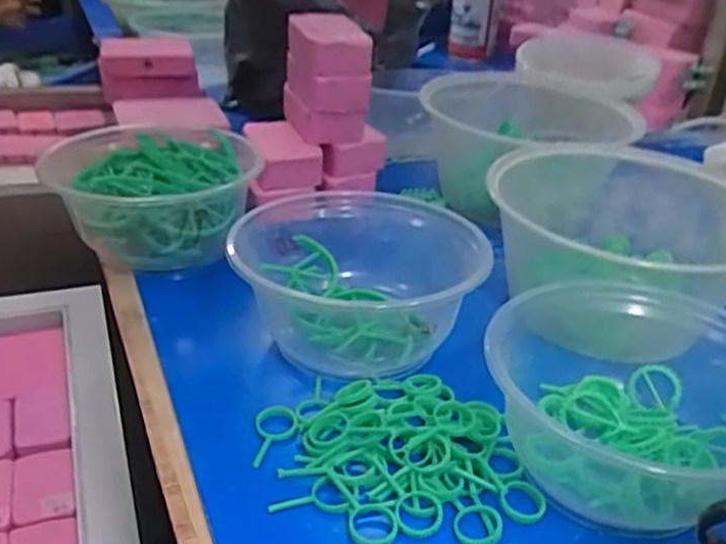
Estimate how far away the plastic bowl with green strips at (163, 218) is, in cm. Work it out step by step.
Endpoints: (35, 171), (261, 171)
Actual span: about 14.8 cm
Span in pixels = 261 - 35 = 226 px
Focal length: about 700 px
Depth = focal length * actual span / span in pixels = 700 * 14.8 / 226 = 45.8 cm
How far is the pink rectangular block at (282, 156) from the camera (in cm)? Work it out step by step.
Endpoints: (245, 125), (320, 184)
Actual span: about 7.2 cm
Span in pixels = sqrt((320 - 245)^2 + (184 - 125)^2) = 95 px
Depth = focal length * actual span / span in pixels = 700 * 7.2 / 95 = 53.1 cm
